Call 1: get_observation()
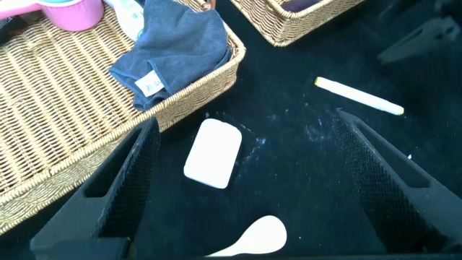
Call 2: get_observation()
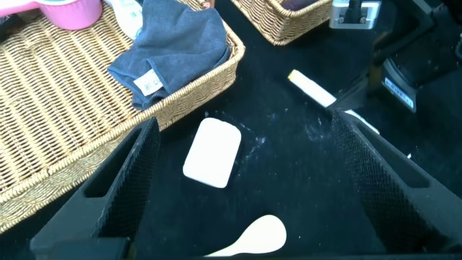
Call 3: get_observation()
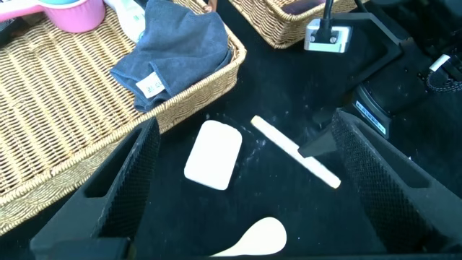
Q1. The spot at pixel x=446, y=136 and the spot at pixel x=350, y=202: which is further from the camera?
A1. the spot at pixel x=446, y=136

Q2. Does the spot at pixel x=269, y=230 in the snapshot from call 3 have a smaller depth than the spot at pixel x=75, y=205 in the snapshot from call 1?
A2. no

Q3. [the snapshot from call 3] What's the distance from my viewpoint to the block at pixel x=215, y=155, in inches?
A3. around 12.0in

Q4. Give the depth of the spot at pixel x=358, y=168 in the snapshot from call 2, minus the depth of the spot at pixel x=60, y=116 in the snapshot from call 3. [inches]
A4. -8.4in

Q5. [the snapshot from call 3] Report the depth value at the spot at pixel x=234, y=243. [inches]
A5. around 11.3in

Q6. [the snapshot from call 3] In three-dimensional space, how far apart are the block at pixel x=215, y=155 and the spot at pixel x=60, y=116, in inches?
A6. around 8.5in

